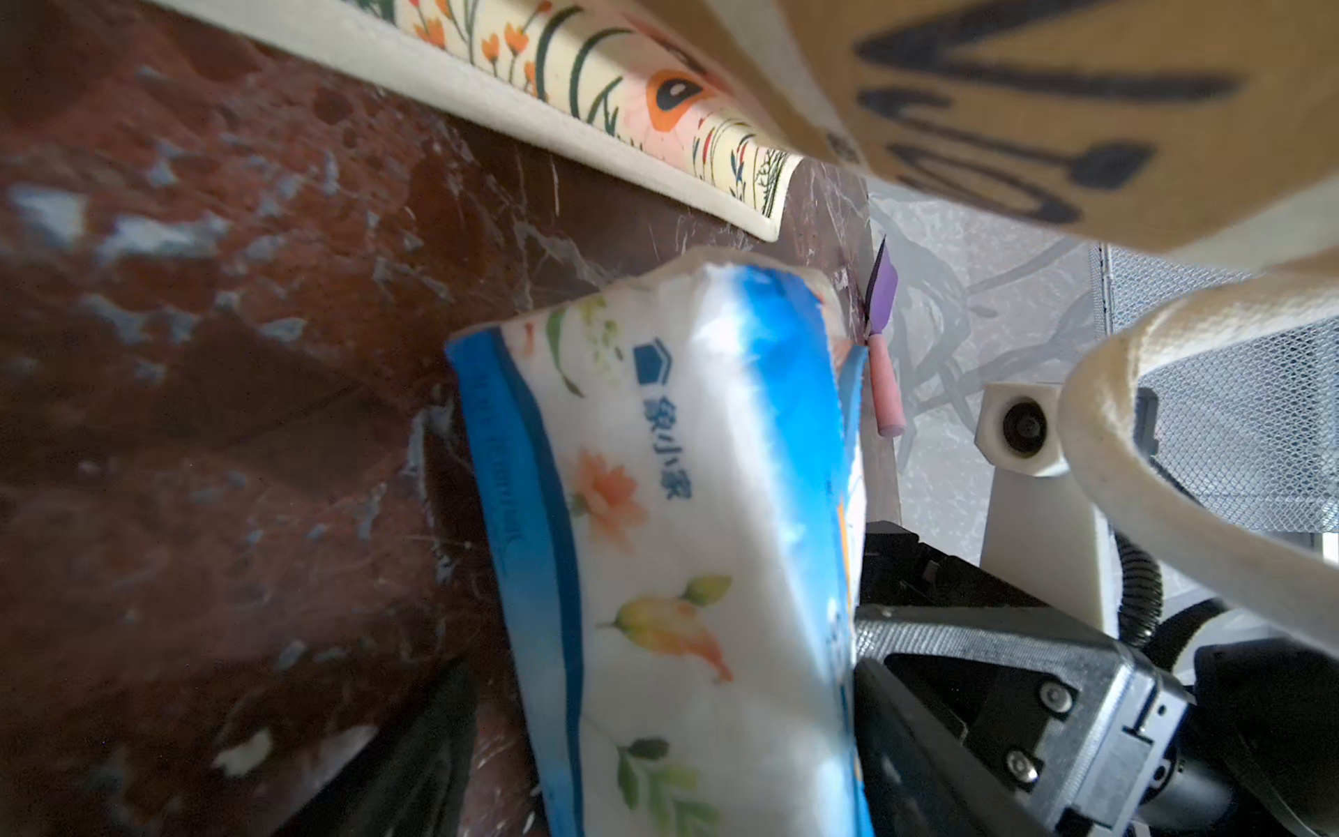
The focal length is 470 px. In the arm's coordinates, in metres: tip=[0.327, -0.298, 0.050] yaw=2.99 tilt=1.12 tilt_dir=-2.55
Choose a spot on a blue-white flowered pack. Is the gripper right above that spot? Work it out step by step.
Blue-white flowered pack: pixel (662, 405)
Going straight down, the gripper lands at: (667, 681)
Offset right in the picture ≈ -0.025 m
Offset up in the picture ≈ 0.047 m
Picture right, in the arm's axes = (cos(yaw), sin(yaw)) = (cos(2.99), sin(2.99)) = (-0.989, 0.151)
Picture up, in the arm's axes = (-sin(yaw), cos(yaw)) = (-0.151, -0.989)
Move = offset right · picture right + offset up · picture up = -0.025 · (-0.989, 0.151) + 0.047 · (-0.151, -0.989) = (0.018, -0.050) m
New position = tip + move = (0.327, -0.298) + (0.018, -0.050) = (0.345, -0.348) m
Distance to move = √(0.018² + (-0.050)²) = 0.053 m
Lined up (within 0.02 m)? 0.053 ≥ 0.02, so no
